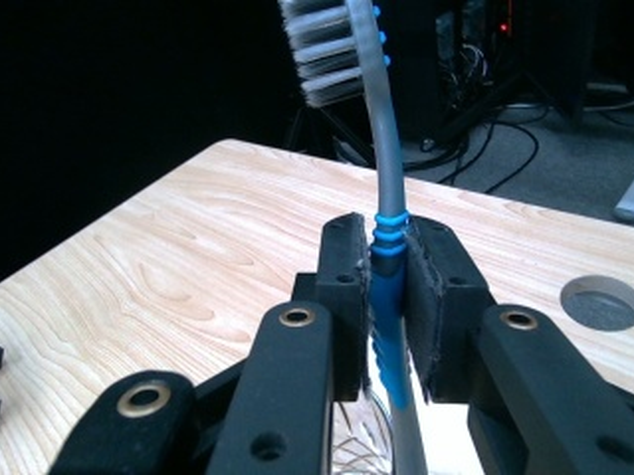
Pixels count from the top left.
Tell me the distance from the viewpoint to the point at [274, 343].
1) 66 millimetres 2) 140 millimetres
1
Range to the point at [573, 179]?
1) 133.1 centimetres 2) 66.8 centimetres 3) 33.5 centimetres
1
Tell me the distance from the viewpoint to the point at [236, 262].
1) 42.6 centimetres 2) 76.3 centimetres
1
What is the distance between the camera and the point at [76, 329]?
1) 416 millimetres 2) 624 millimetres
1
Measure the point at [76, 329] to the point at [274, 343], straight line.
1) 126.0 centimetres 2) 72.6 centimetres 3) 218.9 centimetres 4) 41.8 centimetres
4
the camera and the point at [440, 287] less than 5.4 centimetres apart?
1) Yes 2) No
2
